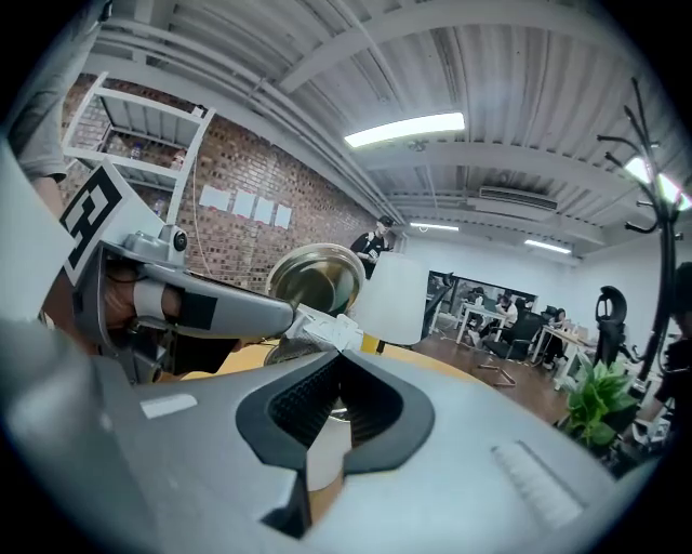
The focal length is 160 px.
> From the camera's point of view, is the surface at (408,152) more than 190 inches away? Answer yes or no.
no
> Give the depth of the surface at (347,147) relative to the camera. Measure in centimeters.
230.1 centimeters
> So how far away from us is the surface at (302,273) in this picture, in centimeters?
19.1 centimeters
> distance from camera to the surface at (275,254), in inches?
86.5 inches
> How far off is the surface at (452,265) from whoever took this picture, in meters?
4.304 meters
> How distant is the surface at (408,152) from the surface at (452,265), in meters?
3.610 meters
